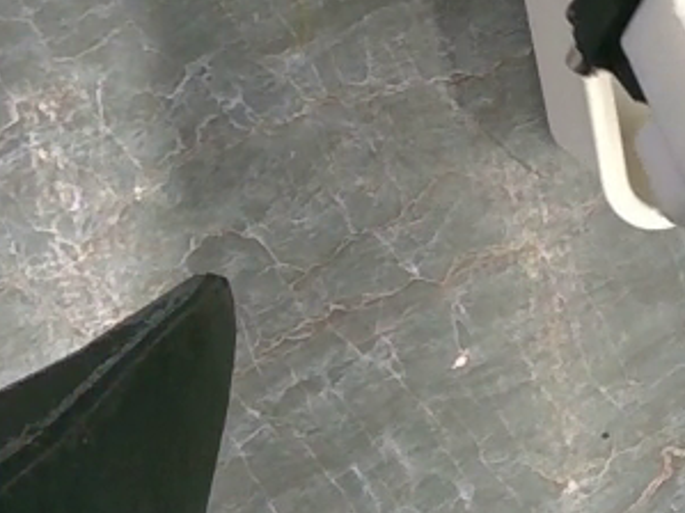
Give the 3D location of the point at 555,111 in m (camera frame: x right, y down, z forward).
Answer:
(0.062, -0.042, 0.281)

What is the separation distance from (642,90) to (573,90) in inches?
5.39

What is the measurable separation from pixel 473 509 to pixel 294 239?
0.342 feet

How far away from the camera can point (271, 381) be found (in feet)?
0.977

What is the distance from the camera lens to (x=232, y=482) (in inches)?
11.94

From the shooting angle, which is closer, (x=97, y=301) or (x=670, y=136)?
(x=670, y=136)

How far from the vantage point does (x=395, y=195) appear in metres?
0.290

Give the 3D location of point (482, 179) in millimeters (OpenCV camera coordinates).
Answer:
(42, -23, 292)

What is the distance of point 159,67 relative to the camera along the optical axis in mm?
273

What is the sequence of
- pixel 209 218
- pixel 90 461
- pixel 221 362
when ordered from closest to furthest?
1. pixel 90 461
2. pixel 221 362
3. pixel 209 218

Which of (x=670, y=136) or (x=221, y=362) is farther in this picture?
(x=221, y=362)

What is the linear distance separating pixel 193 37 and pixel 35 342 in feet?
0.308

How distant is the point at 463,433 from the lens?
0.310 meters

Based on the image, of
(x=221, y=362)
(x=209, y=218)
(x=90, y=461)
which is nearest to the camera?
(x=90, y=461)

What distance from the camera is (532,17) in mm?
273

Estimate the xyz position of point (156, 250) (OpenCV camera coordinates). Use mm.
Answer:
(-50, -2, 285)

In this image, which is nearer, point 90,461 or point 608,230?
point 90,461

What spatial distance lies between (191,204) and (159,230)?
11 millimetres

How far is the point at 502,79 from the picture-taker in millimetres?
286

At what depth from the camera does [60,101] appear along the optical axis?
0.272 metres

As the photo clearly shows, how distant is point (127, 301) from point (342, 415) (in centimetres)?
7.1

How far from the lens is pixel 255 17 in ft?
0.896

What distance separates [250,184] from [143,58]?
0.045m
